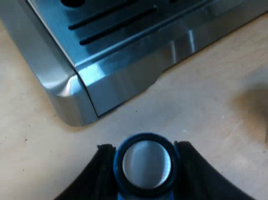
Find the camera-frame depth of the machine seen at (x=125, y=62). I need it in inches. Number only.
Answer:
7
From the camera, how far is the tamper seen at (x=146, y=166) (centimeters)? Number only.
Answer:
9
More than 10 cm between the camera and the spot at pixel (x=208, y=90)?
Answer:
yes
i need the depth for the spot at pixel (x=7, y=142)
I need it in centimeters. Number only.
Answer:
20
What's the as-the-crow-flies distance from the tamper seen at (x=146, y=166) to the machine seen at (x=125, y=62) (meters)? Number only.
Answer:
0.10
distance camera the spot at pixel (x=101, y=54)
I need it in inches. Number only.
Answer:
7
